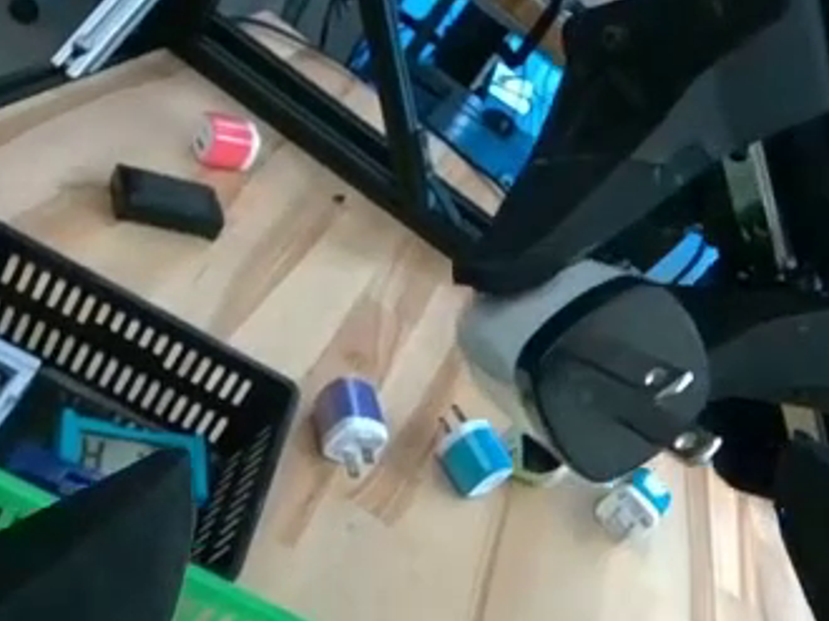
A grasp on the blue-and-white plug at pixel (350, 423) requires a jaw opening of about 35 millimetres.
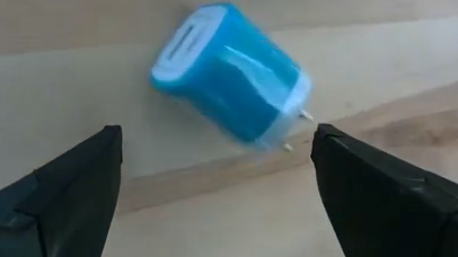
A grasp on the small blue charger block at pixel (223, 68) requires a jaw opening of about 27 millimetres.
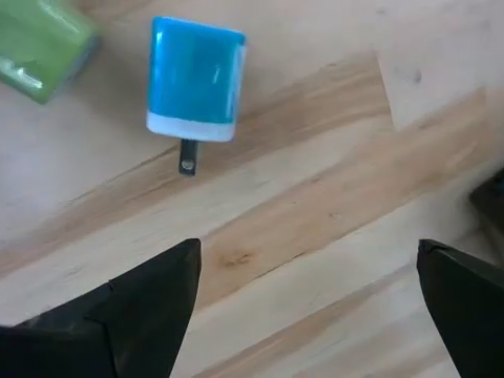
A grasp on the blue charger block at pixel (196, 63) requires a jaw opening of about 27 millimetres.
